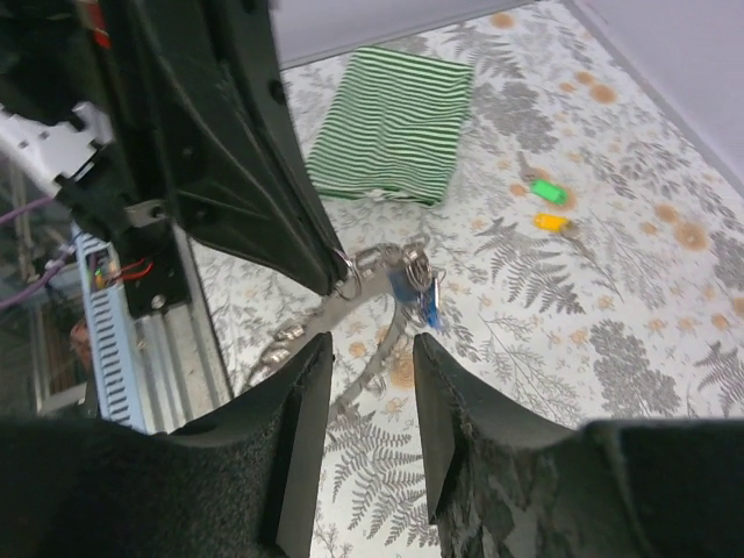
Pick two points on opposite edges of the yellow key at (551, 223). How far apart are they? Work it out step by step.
True size: about 4.4 cm
Opposite edges: (533, 220), (568, 226)
Size in the image = sqrt((568 - 533)^2 + (226 - 220)^2) = 36 px
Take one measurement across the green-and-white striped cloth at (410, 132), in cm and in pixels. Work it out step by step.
True size: about 18.7 cm
Opposite edges: (327, 116), (457, 142)
Size in the image = sqrt((457 - 327)^2 + (142 - 116)^2) = 133 px
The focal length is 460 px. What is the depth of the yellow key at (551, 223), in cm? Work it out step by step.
Depth = focal length * true size / size in the image = 460 * 4.4 / 36 = 56.2 cm
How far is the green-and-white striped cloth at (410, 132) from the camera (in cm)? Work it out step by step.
Depth = focal length * true size / size in the image = 460 * 18.7 / 133 = 64.7 cm
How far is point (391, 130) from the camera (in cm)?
63.4
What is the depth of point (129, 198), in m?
0.201
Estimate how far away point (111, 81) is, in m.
0.169
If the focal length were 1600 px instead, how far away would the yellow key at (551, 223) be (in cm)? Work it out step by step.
Depth = focal length * true size / size in the image = 1600 * 4.4 / 36 = 195.6 cm
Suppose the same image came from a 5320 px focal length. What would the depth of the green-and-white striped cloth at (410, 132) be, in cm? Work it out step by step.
Depth = focal length * true size / size in the image = 5320 * 18.7 / 133 = 748.0 cm
